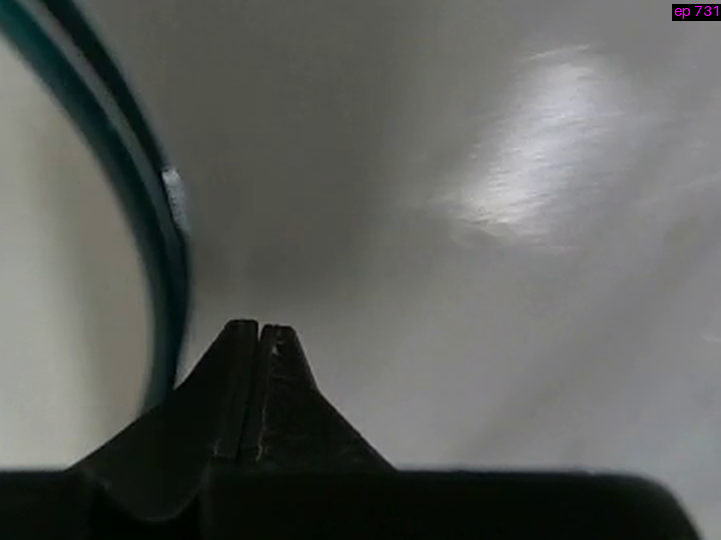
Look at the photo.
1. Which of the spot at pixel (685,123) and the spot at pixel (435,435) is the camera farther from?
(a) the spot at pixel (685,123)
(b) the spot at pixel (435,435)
b
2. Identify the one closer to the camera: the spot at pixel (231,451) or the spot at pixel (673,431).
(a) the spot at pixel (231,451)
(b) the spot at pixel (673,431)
a
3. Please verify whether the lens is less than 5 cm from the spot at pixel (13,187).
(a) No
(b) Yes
a
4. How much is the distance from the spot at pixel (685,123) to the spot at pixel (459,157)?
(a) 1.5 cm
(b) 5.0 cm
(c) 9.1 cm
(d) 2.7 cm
b
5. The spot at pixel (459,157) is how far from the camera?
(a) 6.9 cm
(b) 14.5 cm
b
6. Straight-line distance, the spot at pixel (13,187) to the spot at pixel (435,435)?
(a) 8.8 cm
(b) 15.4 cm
b
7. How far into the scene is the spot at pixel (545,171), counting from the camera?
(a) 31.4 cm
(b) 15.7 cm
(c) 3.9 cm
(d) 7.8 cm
b
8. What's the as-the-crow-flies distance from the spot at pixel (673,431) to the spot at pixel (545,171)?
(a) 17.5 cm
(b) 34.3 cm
a
